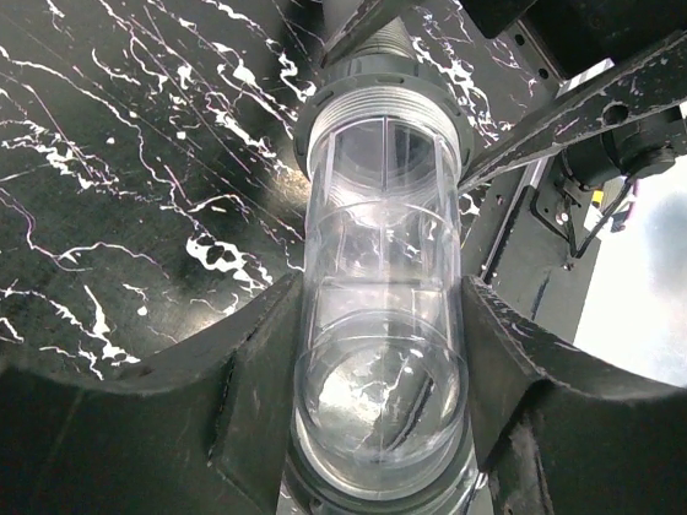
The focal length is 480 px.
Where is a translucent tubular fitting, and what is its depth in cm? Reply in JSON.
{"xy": [380, 368], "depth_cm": 11.3}
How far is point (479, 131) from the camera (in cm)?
52.3
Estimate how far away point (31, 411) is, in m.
0.040
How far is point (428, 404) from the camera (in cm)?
11.2
